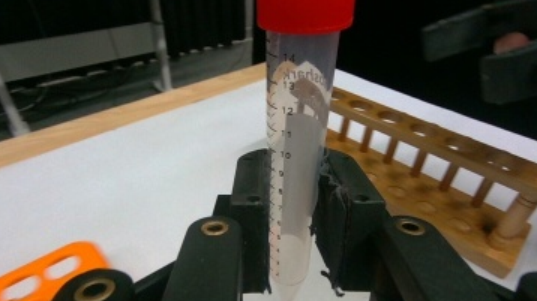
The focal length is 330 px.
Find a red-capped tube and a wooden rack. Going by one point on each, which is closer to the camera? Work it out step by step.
Red-capped tube: at (299, 9), depth ≈ 6.2 cm
Wooden rack: at (483, 229), depth ≈ 28.1 cm
Depths: 6.2 < 28.1
Answer: red-capped tube
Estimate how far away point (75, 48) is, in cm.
153.3
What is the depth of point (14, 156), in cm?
39.1
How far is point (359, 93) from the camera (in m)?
0.523
